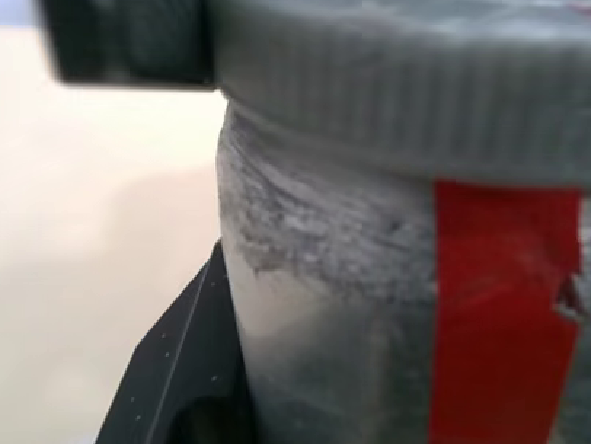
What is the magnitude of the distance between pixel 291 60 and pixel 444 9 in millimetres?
15

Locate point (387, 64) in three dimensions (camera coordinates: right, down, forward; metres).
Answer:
(0.008, -0.014, 0.049)

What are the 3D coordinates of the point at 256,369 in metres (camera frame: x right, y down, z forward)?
(-0.004, 0.015, 0.062)

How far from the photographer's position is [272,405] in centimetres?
6.2

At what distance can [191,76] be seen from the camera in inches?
2.34

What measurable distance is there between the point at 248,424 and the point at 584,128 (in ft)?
0.151

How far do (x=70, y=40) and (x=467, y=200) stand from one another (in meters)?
0.038

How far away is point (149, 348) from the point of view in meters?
0.067

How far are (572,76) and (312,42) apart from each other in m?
0.023

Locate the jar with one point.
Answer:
(466,377)

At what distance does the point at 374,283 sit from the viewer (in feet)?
0.189

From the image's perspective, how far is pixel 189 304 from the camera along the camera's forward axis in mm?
72

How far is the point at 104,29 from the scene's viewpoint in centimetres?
4.8

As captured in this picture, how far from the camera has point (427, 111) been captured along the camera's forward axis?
50 millimetres

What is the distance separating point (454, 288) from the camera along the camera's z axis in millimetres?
57
